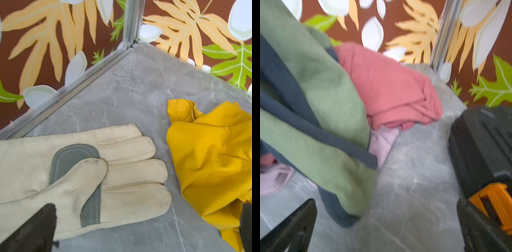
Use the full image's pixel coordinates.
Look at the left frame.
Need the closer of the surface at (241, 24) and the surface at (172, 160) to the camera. surface at (172, 160)
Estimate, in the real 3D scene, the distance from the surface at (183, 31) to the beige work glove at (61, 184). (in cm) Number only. 44.3
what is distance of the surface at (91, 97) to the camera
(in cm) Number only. 37.1
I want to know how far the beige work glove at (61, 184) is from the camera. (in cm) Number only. 25.4
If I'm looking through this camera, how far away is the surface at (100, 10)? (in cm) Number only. 41.0
